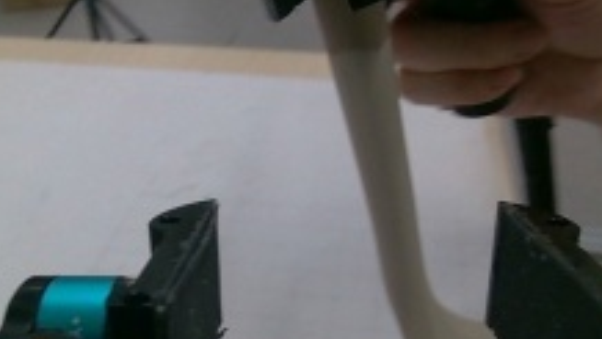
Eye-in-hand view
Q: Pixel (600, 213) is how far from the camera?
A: 146.3 cm
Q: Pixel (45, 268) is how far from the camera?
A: 34.6 cm
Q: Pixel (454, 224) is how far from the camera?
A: 38.4 cm
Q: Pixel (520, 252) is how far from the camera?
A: 9.5 cm
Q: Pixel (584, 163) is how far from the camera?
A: 165.6 cm
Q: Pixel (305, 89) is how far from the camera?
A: 54.5 cm
